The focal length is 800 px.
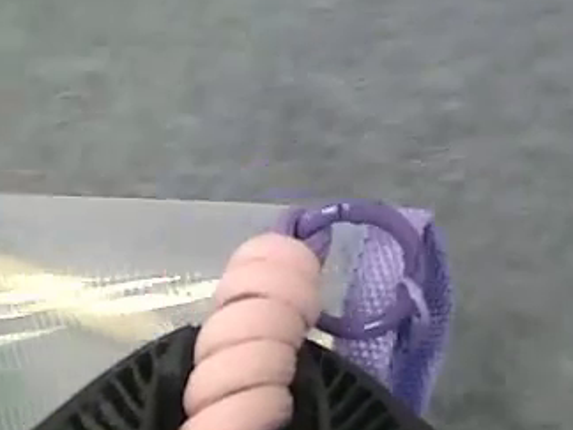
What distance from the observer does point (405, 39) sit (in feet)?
1.065

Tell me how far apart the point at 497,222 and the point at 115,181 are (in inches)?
5.19

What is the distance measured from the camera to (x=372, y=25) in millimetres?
332

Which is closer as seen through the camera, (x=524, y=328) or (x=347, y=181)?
(x=524, y=328)

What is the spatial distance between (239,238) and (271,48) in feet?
0.331

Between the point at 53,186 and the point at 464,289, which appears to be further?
the point at 53,186

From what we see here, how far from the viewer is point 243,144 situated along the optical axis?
0.952 ft

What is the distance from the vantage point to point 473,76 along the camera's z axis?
0.307m

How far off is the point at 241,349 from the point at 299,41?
0.233 metres

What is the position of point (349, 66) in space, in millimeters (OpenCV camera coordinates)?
(25, -59, 315)

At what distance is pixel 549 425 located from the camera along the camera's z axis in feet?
0.696

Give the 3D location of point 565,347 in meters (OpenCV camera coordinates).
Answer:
(0.079, 0.038, 0.227)

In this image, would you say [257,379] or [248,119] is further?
[248,119]

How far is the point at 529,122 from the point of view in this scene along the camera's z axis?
0.288 m

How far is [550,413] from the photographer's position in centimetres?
21.5

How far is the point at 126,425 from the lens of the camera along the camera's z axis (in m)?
0.104

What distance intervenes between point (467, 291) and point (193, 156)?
0.358 feet
